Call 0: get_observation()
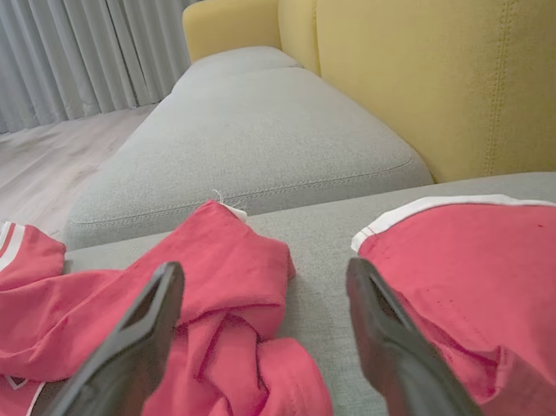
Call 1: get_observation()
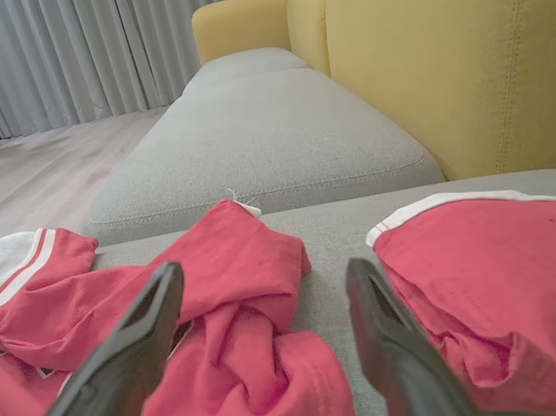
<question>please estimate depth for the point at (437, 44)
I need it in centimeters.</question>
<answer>61 centimetres</answer>
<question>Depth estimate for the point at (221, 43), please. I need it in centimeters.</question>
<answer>264 centimetres</answer>
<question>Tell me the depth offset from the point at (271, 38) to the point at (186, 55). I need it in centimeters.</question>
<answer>82 centimetres</answer>
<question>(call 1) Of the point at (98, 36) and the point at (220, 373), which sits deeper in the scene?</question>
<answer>the point at (98, 36)</answer>
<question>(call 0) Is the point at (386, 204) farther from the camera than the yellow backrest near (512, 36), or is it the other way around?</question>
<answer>the yellow backrest near (512, 36)</answer>
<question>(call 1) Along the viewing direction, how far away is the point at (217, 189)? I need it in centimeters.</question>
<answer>58 centimetres</answer>
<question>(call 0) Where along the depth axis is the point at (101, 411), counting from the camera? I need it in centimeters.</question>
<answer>6 centimetres</answer>
